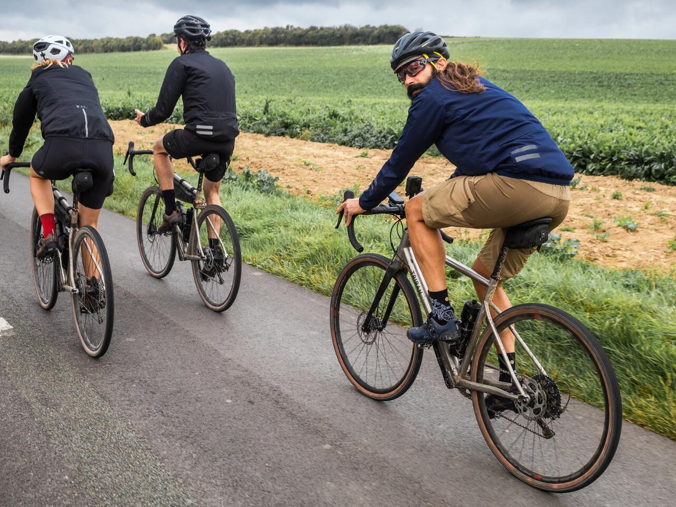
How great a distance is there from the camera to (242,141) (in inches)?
698

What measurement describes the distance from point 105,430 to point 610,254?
19.9ft

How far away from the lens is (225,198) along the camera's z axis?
9072 millimetres

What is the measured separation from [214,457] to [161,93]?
10.3 ft

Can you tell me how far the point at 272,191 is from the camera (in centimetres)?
1013

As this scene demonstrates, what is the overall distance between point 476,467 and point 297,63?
231 feet

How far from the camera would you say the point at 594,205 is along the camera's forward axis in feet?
32.8

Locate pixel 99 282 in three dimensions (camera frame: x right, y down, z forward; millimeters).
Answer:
(-1537, 185, 4072)

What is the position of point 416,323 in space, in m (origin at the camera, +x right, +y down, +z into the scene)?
(0.41, 0.37, 3.33)

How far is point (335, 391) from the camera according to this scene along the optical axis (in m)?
3.78

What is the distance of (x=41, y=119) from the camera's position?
428 centimetres

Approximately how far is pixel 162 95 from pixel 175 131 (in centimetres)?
30

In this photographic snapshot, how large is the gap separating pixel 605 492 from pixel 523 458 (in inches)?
14.3

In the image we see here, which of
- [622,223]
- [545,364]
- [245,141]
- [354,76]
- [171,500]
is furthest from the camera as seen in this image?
[354,76]

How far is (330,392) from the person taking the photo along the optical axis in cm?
376

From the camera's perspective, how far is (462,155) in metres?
2.90

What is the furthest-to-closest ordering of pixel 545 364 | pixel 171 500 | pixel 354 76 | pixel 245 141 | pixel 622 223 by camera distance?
pixel 354 76 → pixel 245 141 → pixel 622 223 → pixel 545 364 → pixel 171 500

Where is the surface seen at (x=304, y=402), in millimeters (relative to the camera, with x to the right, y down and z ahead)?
(-190, 843, 3595)

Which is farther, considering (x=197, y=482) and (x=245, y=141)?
(x=245, y=141)

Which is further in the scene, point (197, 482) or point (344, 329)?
point (344, 329)

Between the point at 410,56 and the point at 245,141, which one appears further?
the point at 245,141

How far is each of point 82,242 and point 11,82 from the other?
5676 cm

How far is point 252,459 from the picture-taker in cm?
300
